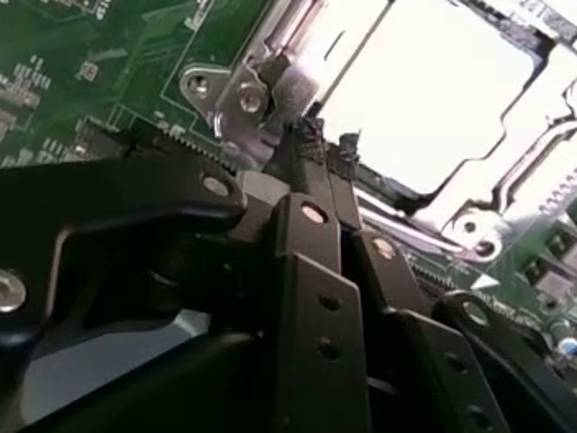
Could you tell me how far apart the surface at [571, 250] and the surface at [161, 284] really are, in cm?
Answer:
They're about 12.6 cm apart.
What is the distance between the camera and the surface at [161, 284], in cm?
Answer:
Depth: 10.6 cm.
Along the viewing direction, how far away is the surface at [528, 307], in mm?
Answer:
Around 202 mm.
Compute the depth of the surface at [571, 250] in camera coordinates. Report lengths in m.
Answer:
0.184 m.
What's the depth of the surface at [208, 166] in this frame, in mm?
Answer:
The surface at [208, 166] sits about 117 mm away.
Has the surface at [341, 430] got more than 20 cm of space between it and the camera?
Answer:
nope
